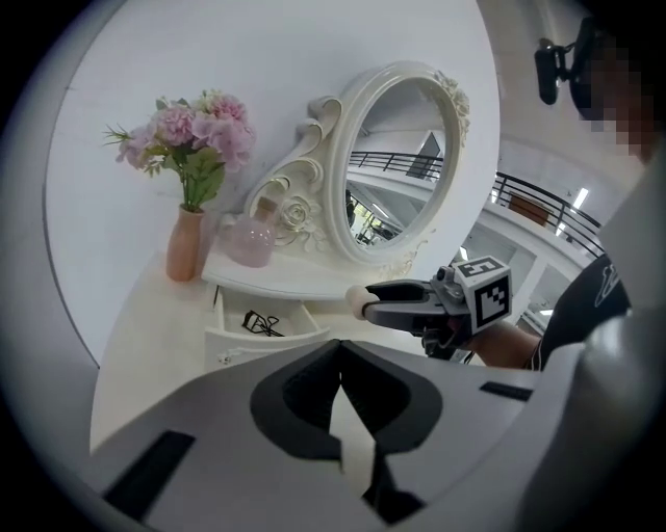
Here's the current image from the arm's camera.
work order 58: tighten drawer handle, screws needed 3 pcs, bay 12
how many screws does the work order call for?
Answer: 3 pcs
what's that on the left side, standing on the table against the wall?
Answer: it's a vase of pink flowers with green leaves.
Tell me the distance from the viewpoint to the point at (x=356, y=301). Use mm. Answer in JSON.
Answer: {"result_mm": 207}
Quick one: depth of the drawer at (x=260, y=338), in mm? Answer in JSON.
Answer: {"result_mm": 159}
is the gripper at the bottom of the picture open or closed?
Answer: it looks closed, with the tips of its jaws together.
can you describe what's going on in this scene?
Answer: a white vanity table with an oval mirror stands against a white wall, with decorations on top and a small drawer pulled open. a person on the right is holding another gripper with black and white markers on it. behind them you can see a railing on an upper level of the building.
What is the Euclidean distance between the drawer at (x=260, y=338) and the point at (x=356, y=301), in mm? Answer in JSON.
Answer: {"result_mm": 127}
